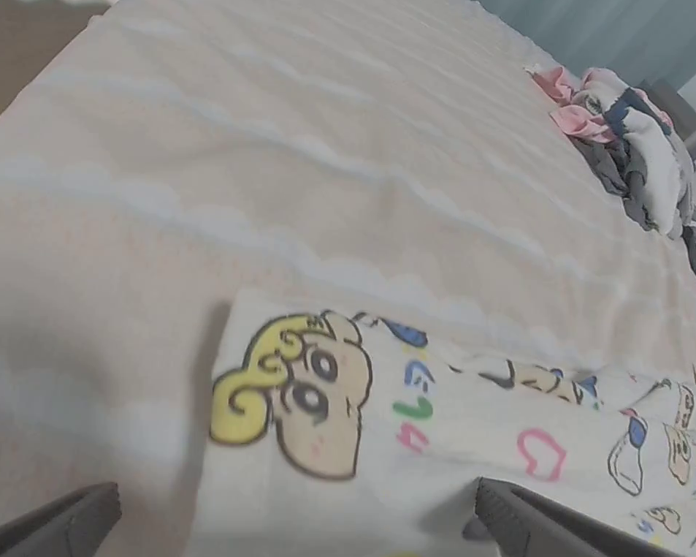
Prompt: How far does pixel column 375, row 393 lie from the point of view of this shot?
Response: I'd say 103 mm.

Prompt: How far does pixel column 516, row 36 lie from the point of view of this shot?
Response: I'd say 917 mm.

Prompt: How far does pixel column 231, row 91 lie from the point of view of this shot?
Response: I'd say 199 mm.

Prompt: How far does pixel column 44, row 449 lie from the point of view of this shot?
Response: I'd say 75 mm.

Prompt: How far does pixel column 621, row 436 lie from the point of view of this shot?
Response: I'd say 128 mm.

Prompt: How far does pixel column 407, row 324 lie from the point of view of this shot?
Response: I'd say 159 mm.

